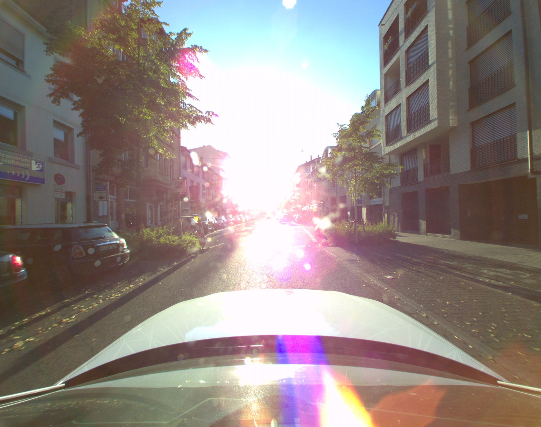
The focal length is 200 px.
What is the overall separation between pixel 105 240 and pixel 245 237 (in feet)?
29.2

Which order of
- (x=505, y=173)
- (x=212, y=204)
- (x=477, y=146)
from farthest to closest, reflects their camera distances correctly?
(x=212, y=204) → (x=477, y=146) → (x=505, y=173)

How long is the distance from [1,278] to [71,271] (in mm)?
1390

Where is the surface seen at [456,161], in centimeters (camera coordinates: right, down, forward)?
(930, -259, 1036)

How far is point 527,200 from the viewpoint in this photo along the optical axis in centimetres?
855

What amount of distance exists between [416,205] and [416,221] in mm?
1101

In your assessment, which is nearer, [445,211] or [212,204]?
[445,211]

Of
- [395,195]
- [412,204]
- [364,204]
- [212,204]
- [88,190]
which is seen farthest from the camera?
[212,204]

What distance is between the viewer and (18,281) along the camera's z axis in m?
3.23

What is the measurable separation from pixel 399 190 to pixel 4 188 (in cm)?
2146

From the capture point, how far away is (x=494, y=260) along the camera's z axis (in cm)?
605

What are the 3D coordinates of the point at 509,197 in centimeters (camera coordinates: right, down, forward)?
(1197, -72, 1031)

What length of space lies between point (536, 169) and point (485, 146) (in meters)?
2.28

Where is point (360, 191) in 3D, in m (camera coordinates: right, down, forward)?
(4.30, -1.02, 10.06)

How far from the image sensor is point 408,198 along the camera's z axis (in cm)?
1473

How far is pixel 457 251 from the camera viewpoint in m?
7.50

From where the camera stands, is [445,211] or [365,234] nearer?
[365,234]

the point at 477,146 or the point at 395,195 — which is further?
the point at 395,195

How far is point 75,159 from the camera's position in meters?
11.1

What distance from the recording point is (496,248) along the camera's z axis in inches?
304

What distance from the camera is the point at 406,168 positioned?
47.1ft

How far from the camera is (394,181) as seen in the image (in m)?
15.5

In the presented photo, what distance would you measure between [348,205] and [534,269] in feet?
65.1
